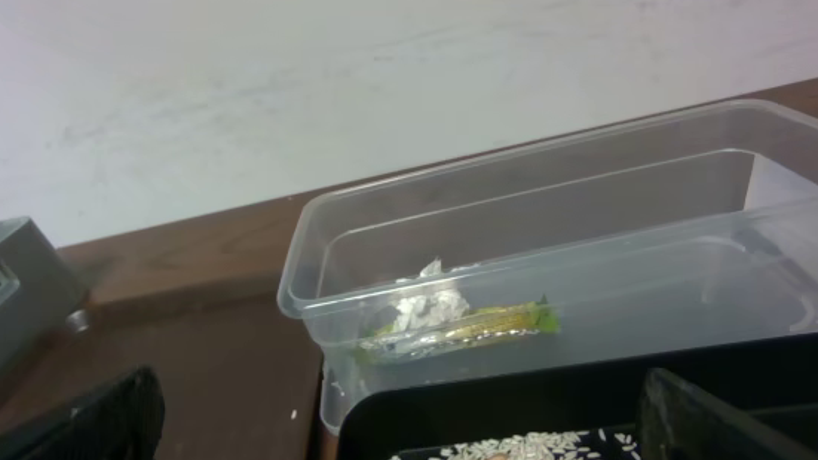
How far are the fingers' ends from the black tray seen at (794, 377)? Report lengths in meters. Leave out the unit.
0.246
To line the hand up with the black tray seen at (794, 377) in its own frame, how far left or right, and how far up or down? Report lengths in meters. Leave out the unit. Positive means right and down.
(0.197, 0.091)
